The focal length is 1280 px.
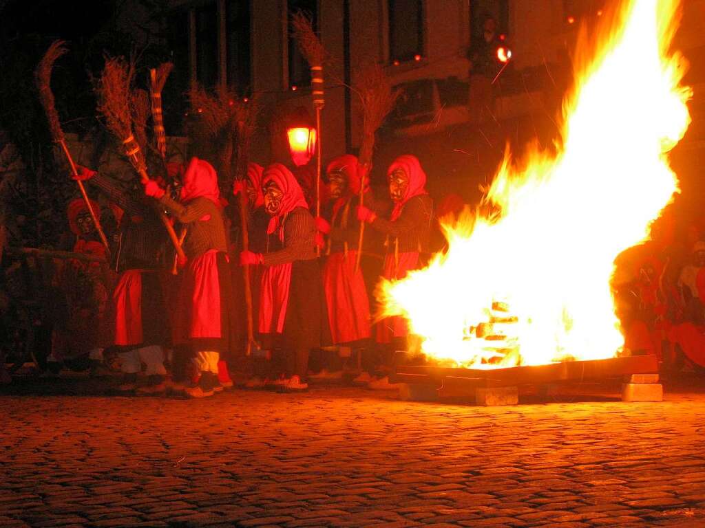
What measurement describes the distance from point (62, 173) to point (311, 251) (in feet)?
31.9

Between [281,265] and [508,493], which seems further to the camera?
[281,265]

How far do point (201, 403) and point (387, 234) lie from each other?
8.22 feet

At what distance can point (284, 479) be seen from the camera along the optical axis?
6742mm

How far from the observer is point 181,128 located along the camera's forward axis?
24516 millimetres

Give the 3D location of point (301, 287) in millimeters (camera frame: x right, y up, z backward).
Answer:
(-481, -216, -11953)

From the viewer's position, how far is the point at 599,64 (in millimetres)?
12859

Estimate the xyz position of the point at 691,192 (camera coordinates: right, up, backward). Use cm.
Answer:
(432, 91, -1625)

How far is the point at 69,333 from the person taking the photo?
47.2 feet

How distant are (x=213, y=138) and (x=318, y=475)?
6501mm

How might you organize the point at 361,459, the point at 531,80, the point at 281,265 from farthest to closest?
the point at 531,80 > the point at 281,265 > the point at 361,459

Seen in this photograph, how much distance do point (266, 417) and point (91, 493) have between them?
3281 mm

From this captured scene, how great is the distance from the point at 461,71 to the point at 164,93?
7269 millimetres

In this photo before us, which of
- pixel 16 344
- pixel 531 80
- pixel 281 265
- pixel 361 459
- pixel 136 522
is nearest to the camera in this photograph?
pixel 136 522

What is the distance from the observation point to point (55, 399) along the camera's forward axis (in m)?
11.9

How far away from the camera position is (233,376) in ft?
46.5

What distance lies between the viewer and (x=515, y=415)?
30.4 ft

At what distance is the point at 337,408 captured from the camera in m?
10.3

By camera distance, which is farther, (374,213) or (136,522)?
(374,213)

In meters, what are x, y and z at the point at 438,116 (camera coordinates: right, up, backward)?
(1.38, 2.37, -20.48)

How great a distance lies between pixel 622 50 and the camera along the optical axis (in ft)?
41.3

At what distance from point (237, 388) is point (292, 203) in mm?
1942
